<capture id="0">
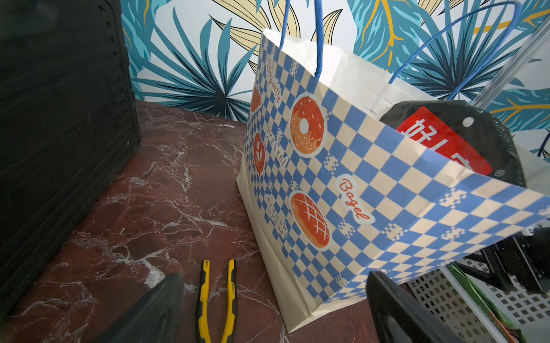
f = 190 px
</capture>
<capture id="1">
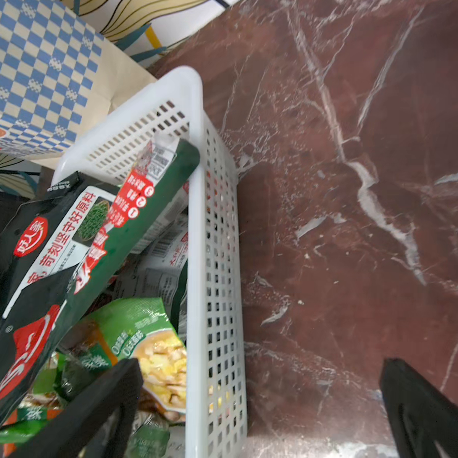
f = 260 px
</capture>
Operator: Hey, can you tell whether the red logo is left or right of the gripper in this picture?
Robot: left
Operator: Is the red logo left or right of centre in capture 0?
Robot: right
